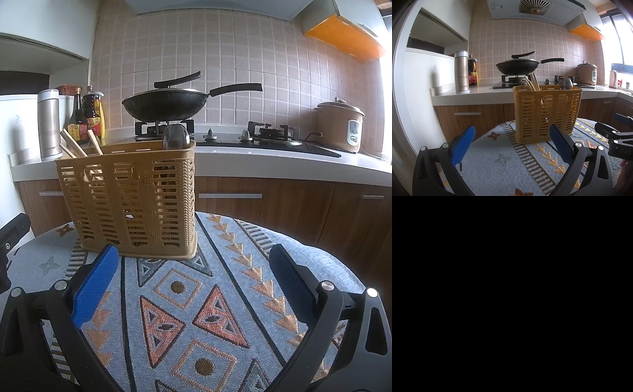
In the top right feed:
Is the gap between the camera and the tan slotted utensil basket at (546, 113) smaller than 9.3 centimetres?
nope

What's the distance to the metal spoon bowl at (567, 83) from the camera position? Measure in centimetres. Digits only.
24.2

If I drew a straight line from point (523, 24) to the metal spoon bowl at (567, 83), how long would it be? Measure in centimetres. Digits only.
96.9

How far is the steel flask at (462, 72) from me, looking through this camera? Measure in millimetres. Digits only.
363

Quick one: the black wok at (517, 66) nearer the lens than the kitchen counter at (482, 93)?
nope

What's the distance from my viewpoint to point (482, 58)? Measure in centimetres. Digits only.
86.7

